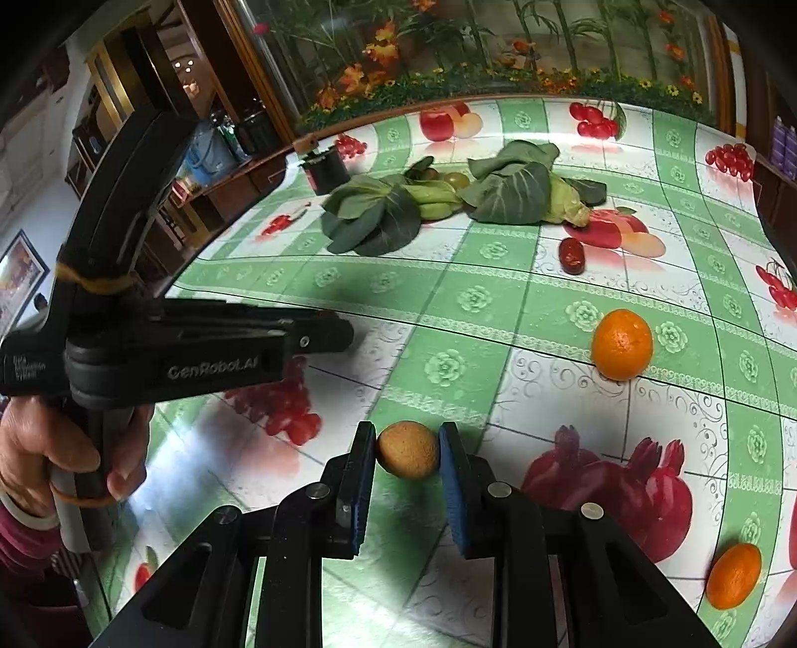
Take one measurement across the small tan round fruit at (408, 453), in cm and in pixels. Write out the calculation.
Physical span: about 2.2 cm
Edges: (408, 420), (408, 479)
Span in pixels = 479 - 420 = 59 px
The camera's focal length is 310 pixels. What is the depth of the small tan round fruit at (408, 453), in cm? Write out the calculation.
Distance = focal length * physical span / span in pixels = 310 * 2.2 / 59 = 11.6 cm
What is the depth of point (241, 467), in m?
0.160
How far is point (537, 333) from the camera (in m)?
0.158
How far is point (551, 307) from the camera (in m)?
0.164
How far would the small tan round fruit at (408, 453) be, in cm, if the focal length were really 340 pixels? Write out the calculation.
Distance = focal length * physical span / span in pixels = 340 * 2.2 / 59 = 12.7 cm
